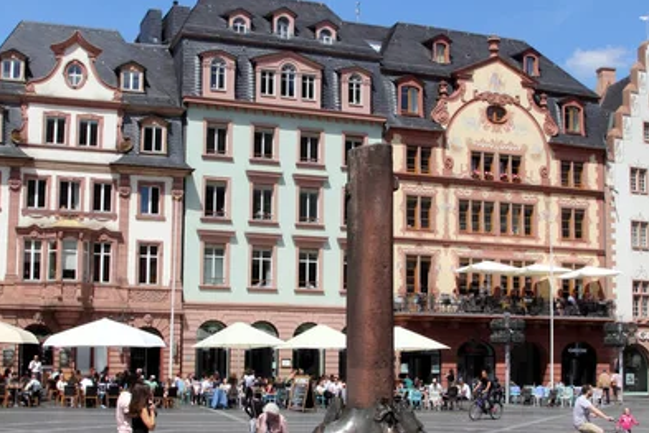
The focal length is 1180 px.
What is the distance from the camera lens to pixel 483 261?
57.0 m

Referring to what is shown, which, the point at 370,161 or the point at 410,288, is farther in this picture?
the point at 410,288

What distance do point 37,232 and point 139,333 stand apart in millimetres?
12881

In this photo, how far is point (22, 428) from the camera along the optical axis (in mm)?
28942

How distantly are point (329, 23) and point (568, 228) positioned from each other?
16.3m

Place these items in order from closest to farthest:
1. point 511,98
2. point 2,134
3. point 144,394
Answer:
point 144,394, point 2,134, point 511,98

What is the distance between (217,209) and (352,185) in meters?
32.5

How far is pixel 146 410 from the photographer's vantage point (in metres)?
14.6

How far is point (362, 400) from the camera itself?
21322 millimetres

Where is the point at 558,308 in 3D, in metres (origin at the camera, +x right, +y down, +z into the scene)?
(11.69, 4.57, 58.61)

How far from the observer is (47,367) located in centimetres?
4941

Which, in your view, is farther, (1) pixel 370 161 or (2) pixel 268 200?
(2) pixel 268 200

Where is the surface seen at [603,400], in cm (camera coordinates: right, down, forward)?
(1210, 798, 5085)

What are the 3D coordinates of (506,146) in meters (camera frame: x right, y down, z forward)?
(9.28, -3.58, 60.27)

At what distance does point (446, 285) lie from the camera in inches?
2290

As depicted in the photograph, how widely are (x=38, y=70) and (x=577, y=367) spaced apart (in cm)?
3050

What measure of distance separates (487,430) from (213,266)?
24772 mm

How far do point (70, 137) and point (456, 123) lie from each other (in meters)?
19.3

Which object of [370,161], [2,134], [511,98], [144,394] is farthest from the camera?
[511,98]

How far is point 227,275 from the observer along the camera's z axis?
2132 inches

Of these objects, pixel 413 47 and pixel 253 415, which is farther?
pixel 413 47

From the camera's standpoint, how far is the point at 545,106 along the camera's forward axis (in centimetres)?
6146

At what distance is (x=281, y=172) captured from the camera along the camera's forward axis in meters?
55.5
